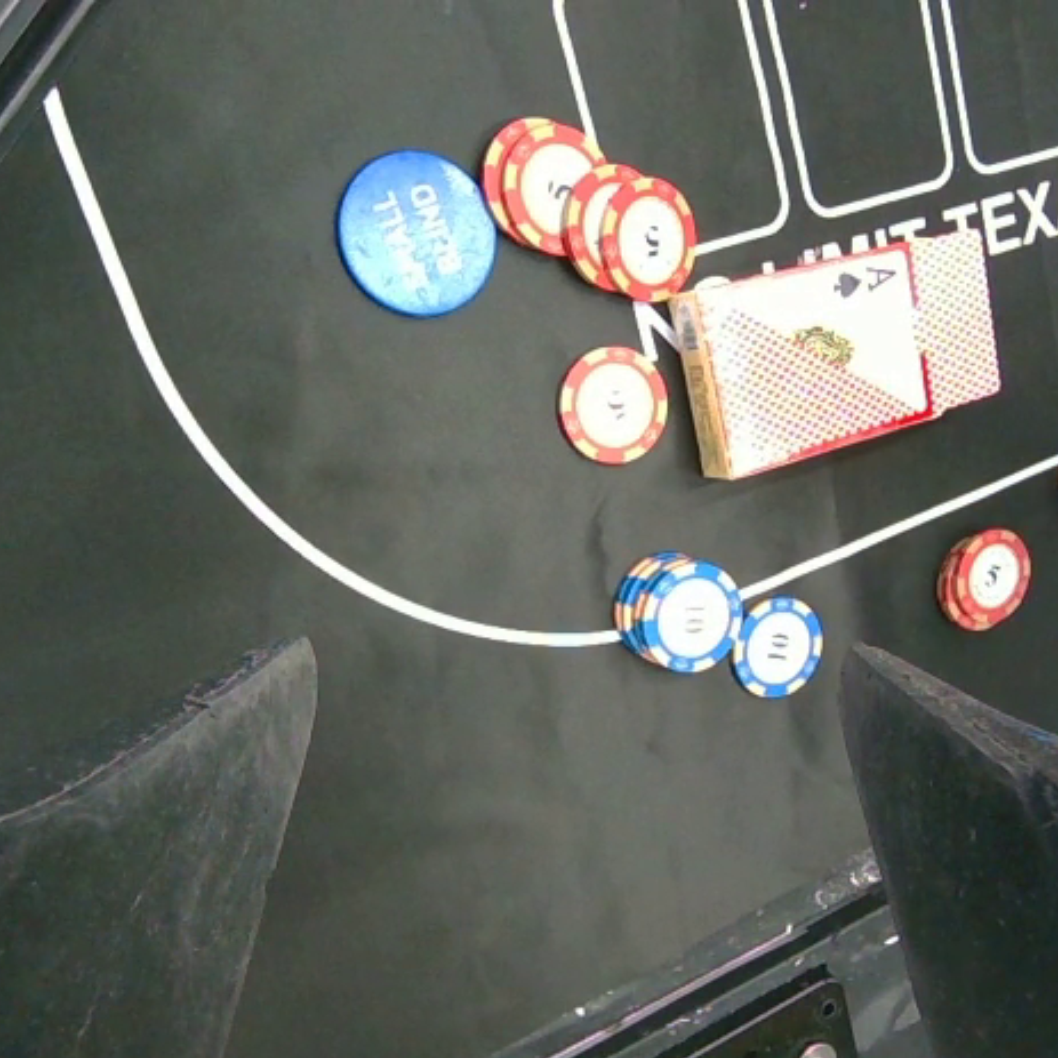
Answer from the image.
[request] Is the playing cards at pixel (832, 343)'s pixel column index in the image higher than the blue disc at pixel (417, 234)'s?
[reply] yes
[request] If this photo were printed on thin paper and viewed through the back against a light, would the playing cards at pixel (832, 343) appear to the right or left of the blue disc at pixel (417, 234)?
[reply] left
